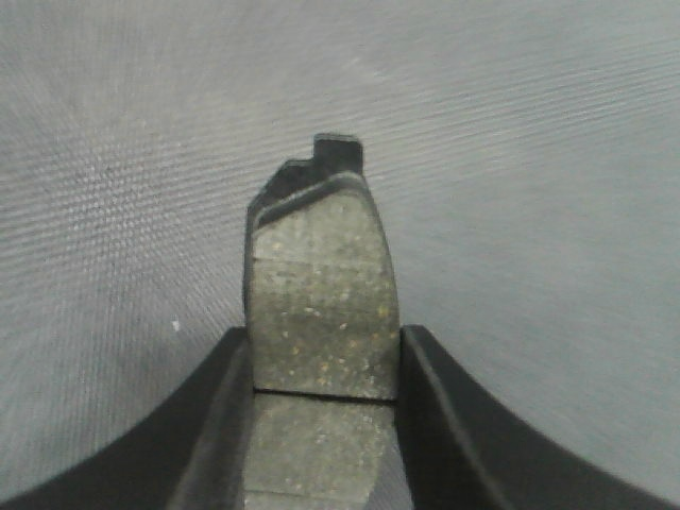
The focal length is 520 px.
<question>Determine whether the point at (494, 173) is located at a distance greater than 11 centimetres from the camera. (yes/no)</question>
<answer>yes</answer>
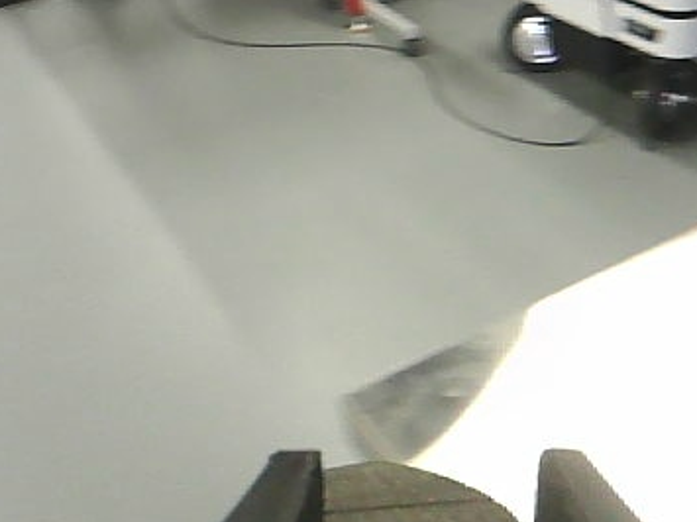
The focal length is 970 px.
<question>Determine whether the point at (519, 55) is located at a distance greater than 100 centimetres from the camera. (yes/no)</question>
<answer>yes</answer>
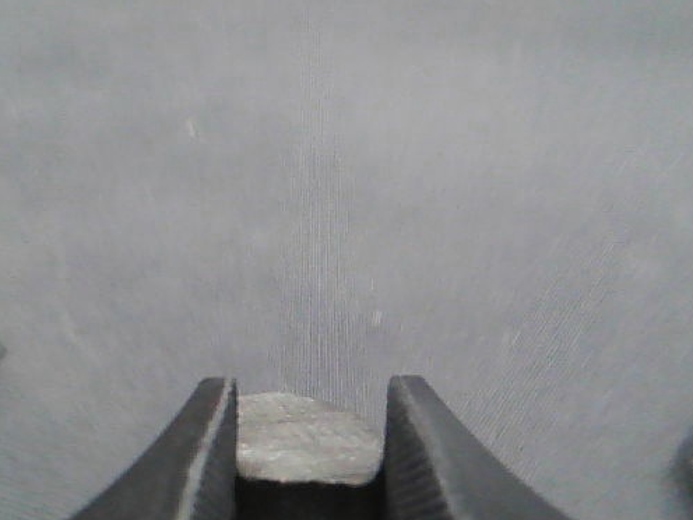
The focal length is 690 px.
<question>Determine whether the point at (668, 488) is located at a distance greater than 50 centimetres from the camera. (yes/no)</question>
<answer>no</answer>
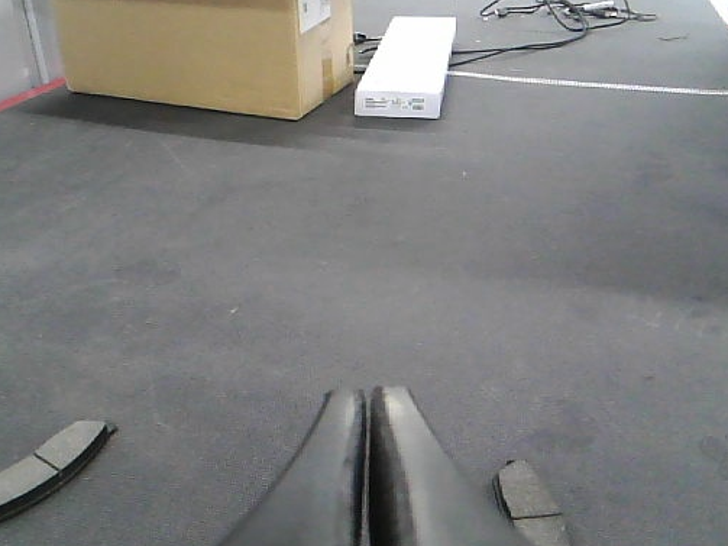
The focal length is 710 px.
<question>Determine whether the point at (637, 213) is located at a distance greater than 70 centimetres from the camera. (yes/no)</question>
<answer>yes</answer>
